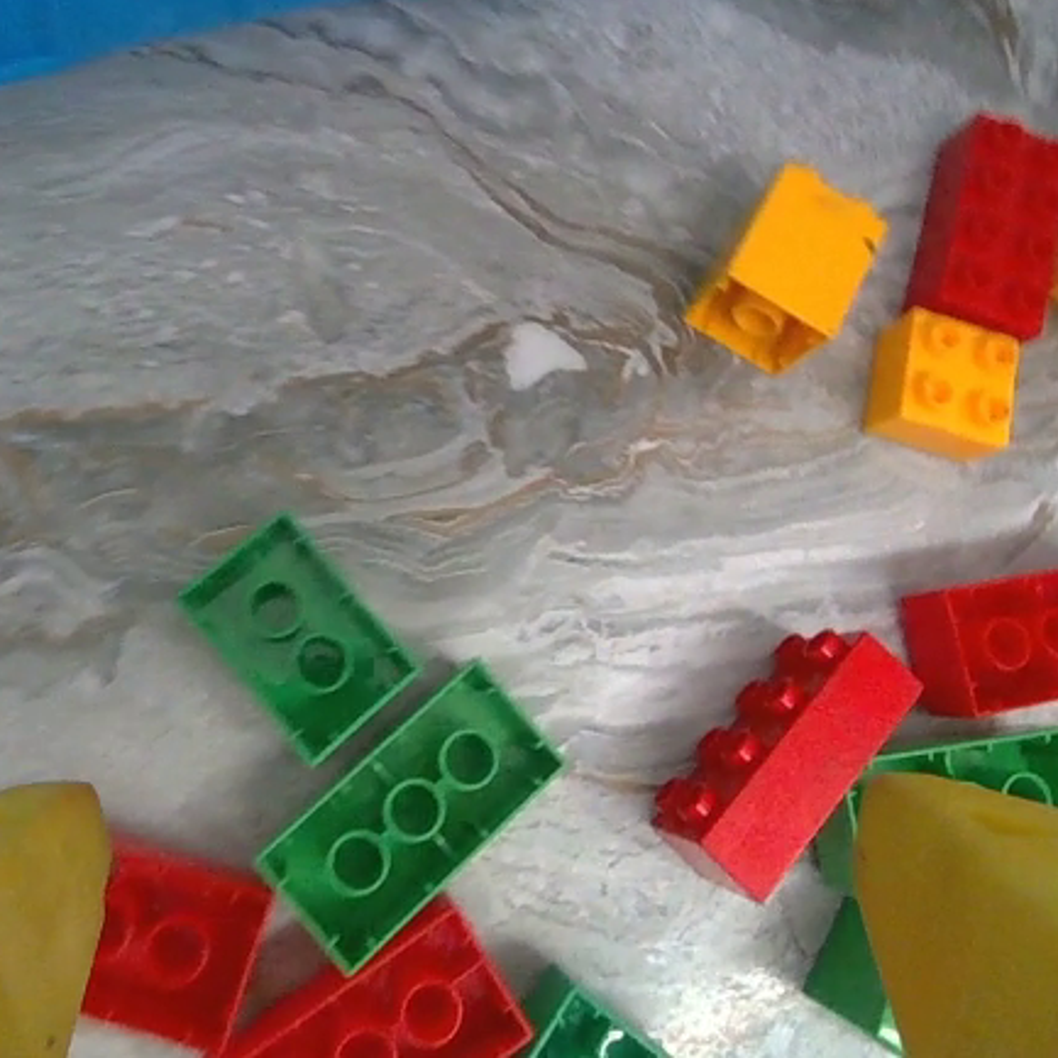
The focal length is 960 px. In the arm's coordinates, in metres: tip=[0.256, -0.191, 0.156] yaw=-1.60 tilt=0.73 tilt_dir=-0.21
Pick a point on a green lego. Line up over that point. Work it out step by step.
Green lego: pixel (384, 839)
Going straight down, the gripper lands at: (385, 780)
Gap right in the image ≈ 0.000 m
Gap up in the image ≈ -0.013 m
Image right, in the arm's axes = (cos(yaw), sin(yaw)) = (cos(-1.60), sin(-1.60)) = (-0.029, -1.000)
Image up, in the arm's axes = (-sin(yaw), cos(yaw)) = (1.000, -0.029)
Move = gap right × image right + gap up × image up = 0.000 × (-0.029, -1.000) + (-0.013) × (1.000, -0.029) = (-0.013, 0.000) m
New position = tip + move = (0.256, -0.191) + (-0.013, 0.000) = (0.243, -0.191) m
Length of the move = √((-0.013)² + 0.000²) = 0.013 m
Already lined up (within 0.02 m)? 0.013 < 0.02, so yes
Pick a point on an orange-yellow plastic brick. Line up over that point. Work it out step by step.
Orange-yellow plastic brick: pixel (775, 301)
Going straight down, the gripper lands at: (385, 780)
Gap right in the image ≈ 0.094 m
Gap up in the image ≈ 0.114 m
Image right, in the arm's axes = (cos(yaw), sin(yaw)) = (cos(-1.60), sin(-1.60)) = (-0.029, -1.000)
Image up, in the arm's axes = (-sin(yaw), cos(yaw)) = (1.000, -0.029)
Move = gap right × image right + gap up × image up = 0.094 × (-0.029, -1.000) + 0.114 × (1.000, -0.029) = (0.111, -0.097) m
New position = tip + move = (0.256, -0.191) + (0.111, -0.097) = (0.367, -0.288) m
Length of the move = √(0.111² + (-0.097)²) = 0.147 m
Already lined up (within 0.02 m)? 0.147 ≥ 0.02, so no
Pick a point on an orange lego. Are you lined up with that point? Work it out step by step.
Orange lego: pixel (944, 379)
Going straight down, the gripper lands at: (385, 780)
Gap right in the image ≈ 0.144 m
Gap up in the image ≈ 0.099 m
Image right, in the arm's axes = (cos(yaw), sin(yaw)) = (cos(-1.60), sin(-1.60)) = (-0.029, -1.000)
Image up, in the arm's axes = (-sin(yaw), cos(yaw)) = (1.000, -0.029)
Move = gap right × image right + gap up × image up = 0.144 × (-0.029, -1.000) + 0.099 × (1.000, -0.029) = (0.095, -0.147) m
New position = tip + move = (0.256, -0.191) + (0.095, -0.147) = (0.351, -0.338) m
Length of the move = √(0.095² + (-0.147)²) = 0.175 m
Lined up (within 0.02 m)? 0.175 ≥ 0.02, so no
